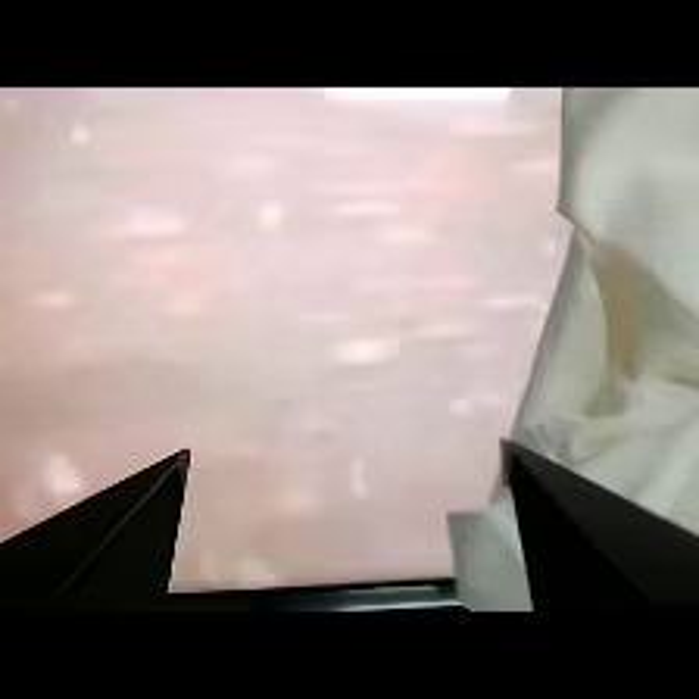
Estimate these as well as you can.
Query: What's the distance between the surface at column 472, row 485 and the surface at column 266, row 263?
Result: around 174 millimetres
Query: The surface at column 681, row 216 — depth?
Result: around 411 millimetres
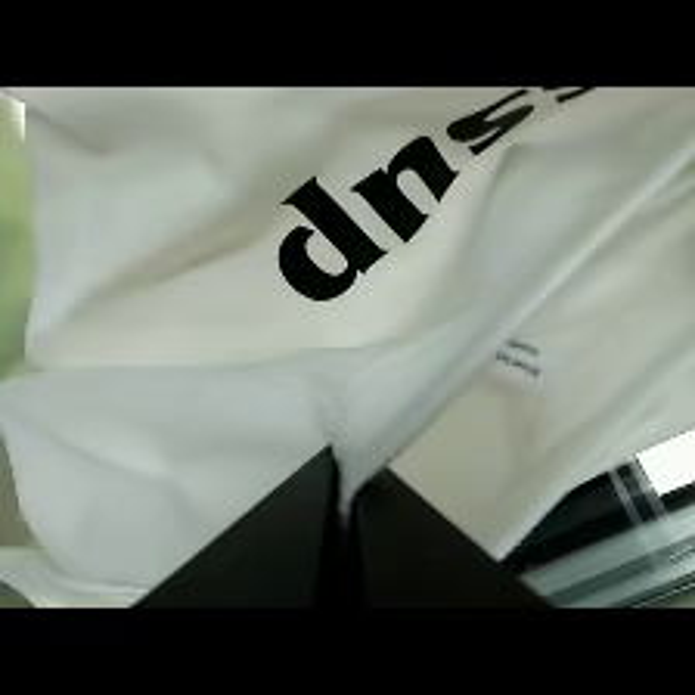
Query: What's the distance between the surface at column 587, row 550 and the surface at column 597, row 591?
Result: around 21 millimetres
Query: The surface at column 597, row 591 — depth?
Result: around 331 millimetres
